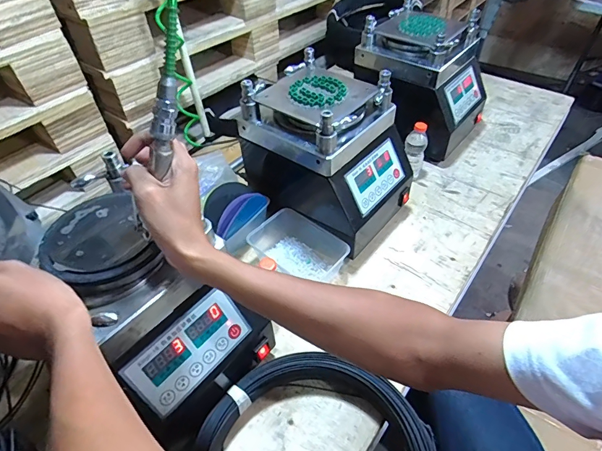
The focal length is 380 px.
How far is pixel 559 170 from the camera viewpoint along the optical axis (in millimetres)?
2176

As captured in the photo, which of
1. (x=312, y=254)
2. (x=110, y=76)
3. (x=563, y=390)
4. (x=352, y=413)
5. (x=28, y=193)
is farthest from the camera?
(x=28, y=193)

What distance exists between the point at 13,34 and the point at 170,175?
0.619 m

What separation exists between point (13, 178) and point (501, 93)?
4.525 ft

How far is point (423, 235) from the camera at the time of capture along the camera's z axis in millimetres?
814

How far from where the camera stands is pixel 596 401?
0.244m

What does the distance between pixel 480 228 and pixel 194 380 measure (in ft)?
2.131

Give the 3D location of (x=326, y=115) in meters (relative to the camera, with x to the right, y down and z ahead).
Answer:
(0.040, -0.169, 0.583)

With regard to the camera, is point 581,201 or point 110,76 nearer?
point 110,76

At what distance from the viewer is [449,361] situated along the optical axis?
1.083 feet

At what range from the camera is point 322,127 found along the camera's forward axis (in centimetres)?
60.2

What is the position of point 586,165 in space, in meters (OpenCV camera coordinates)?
(0.877, -0.185, 1.136)

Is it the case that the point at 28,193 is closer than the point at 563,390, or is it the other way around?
the point at 563,390

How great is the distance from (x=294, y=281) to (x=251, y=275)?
4.3 centimetres

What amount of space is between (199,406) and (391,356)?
347 millimetres

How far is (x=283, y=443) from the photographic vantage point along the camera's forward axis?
1.782 feet

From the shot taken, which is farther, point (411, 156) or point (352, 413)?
point (411, 156)

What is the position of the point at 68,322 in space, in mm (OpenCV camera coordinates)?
(-187, 78, 315)

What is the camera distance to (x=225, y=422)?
0.525 m

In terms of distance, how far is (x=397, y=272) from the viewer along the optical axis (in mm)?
743

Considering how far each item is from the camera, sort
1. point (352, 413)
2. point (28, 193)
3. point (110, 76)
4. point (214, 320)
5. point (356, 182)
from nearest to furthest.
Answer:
point (214, 320), point (352, 413), point (356, 182), point (110, 76), point (28, 193)

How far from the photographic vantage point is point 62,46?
2.630ft

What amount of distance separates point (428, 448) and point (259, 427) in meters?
0.237
